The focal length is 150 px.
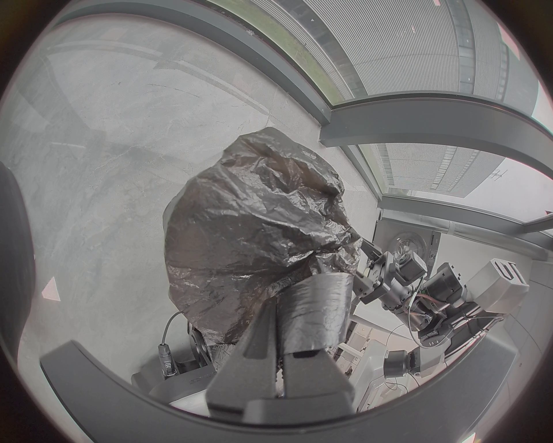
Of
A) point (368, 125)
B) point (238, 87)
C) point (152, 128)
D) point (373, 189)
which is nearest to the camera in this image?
point (152, 128)

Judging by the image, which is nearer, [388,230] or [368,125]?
[368,125]

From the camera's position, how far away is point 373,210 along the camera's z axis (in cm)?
134.8

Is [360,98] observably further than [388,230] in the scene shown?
No

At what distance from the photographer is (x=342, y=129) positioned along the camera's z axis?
0.438 metres

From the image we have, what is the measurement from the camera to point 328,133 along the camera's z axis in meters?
0.474

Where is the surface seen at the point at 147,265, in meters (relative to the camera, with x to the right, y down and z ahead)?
(-0.272, 0.091, 0.249)

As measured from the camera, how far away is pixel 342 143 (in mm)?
478

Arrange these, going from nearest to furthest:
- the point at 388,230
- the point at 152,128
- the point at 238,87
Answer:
the point at 152,128, the point at 238,87, the point at 388,230

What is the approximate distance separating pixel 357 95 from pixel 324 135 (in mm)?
203

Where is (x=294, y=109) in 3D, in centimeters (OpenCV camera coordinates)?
(6.0, -36.4, 40.7)

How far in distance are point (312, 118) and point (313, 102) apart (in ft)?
0.234

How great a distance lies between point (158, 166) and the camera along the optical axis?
23.0cm

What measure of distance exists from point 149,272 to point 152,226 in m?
0.104

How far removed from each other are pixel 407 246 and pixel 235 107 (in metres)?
1.989

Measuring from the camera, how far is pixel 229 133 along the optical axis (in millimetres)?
304

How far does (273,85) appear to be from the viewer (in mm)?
340

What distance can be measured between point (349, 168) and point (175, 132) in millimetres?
799

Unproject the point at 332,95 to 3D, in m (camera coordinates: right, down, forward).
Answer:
(0.210, -0.466, 0.424)

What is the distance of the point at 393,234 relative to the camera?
4.839 ft

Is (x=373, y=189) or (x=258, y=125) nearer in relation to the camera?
(x=258, y=125)

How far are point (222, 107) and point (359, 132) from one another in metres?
0.412

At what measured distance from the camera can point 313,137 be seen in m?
0.488
